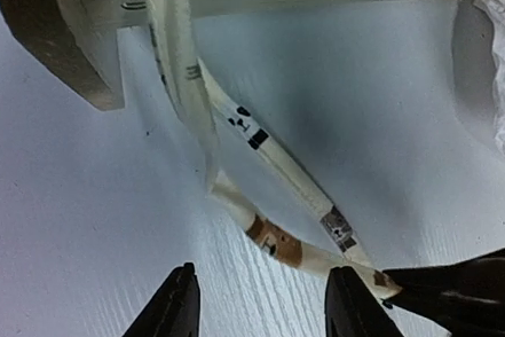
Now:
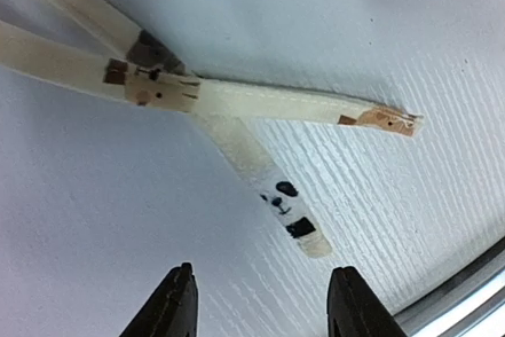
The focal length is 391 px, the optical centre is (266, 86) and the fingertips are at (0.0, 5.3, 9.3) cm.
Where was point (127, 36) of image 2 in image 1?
[324, 207]
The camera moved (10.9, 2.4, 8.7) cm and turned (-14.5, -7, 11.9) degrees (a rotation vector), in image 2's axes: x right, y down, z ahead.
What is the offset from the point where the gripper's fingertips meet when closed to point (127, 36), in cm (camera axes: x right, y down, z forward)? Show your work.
Match in image 1: (324, 207)
Lens distortion: small
With the camera's turn undone = (324, 207) rotated by (14.5, 7, -11.9) degrees = (384, 88)
Shift in x = 384 - 127 = 257 px
Pixels from centre = 384 - 266 = 118 px
Depth = (focal length * move right - pixels from centre * move ahead) / shift = (391 * 10.9 - 118 * 8.7) / 257 = (4261.9 - 1026.6) / 257 = 3235.3 / 257 = 12.6 cm
Right of the camera ≈ -4.7 cm
Down from the camera ≈ -1.7 cm
From the fingertips = (right, down, depth) - fingertips = (-4.7, -1.7, 12.6) - (0.0, 5.3, 9.3) = (-4.7, -7.0, 3.3) cm
Would the fingertips close on that exact spot? no
